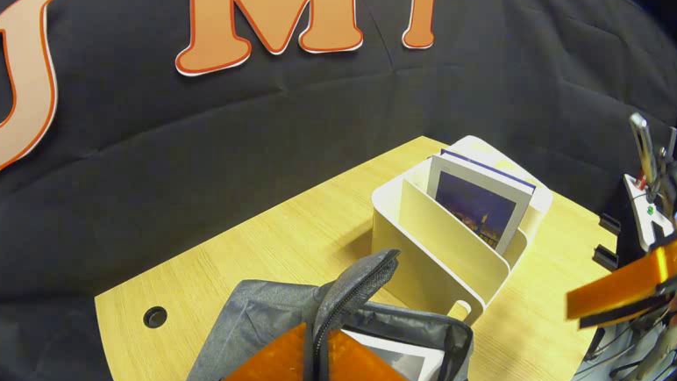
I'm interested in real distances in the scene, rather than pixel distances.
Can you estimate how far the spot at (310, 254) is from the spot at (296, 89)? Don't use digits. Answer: Three hundred seventy-four millimetres.
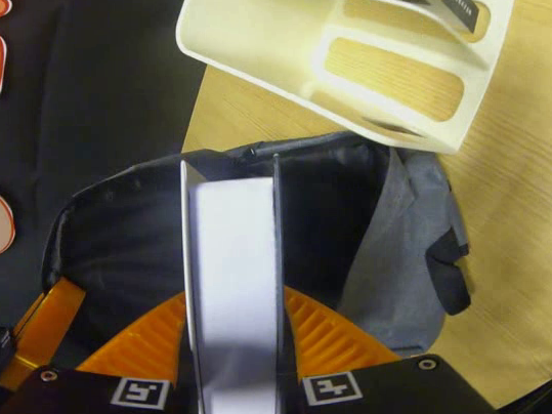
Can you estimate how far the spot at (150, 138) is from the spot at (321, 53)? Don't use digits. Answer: Four hundred thirty-eight millimetres.
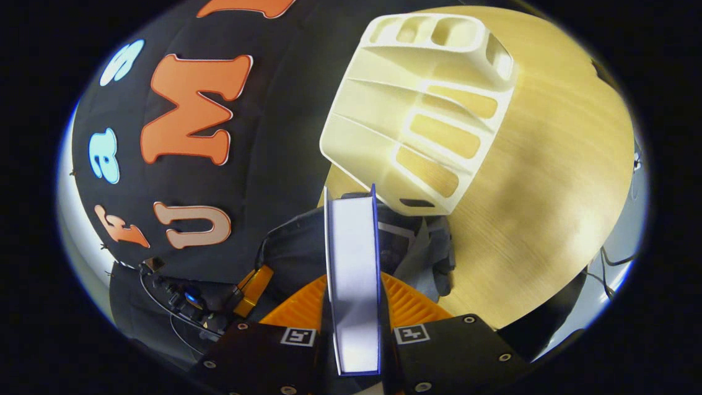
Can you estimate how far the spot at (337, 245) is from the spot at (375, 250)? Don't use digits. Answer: Twenty-six millimetres.
